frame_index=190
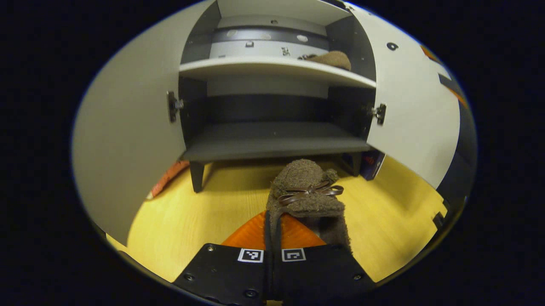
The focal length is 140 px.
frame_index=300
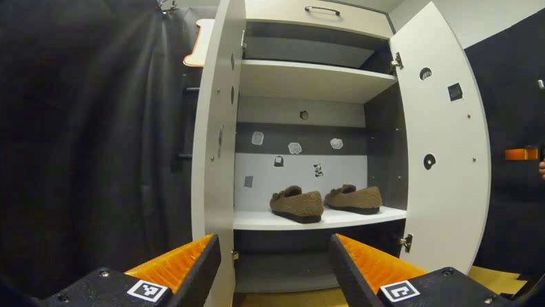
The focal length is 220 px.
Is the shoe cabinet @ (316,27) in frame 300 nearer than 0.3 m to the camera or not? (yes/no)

no

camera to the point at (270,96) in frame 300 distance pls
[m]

about 0.762 m

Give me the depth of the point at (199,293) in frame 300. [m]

about 0.092 m

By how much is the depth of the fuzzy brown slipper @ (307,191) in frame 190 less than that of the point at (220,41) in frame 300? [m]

0.103 m

